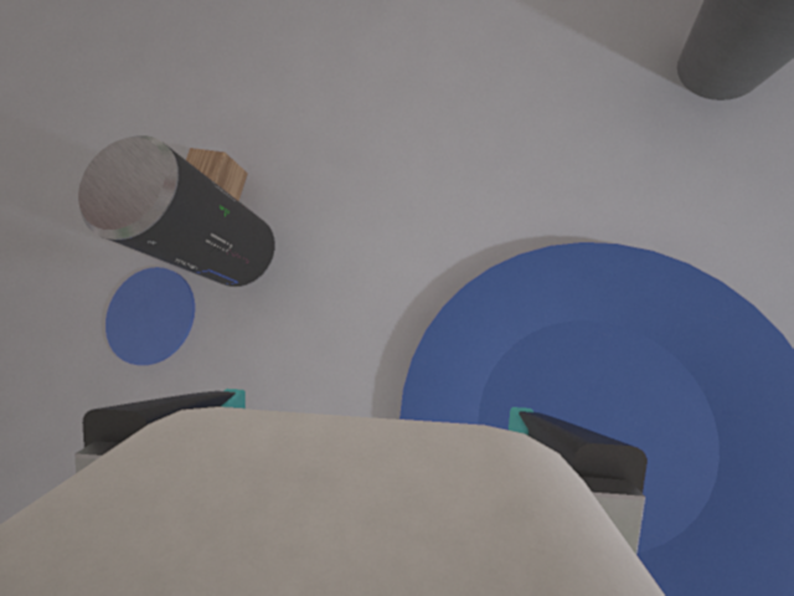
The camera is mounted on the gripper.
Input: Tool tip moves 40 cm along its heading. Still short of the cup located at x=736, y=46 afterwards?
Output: no
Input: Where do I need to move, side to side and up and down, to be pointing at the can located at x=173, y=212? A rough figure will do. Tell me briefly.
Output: 13 cm left and 7 cm up, then it's aligned.
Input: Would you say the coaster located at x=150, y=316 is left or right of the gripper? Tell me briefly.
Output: The coaster located at x=150, y=316? left.
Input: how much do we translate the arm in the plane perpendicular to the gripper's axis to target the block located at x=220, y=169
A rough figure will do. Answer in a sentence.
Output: Move 15 cm left and 12 cm up to align with the block located at x=220, y=169.
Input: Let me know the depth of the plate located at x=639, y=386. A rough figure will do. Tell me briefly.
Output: 25 cm, roughly.
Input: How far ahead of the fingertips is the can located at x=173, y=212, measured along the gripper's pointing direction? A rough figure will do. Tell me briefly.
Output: Roughly 10 cm ahead of the tips.
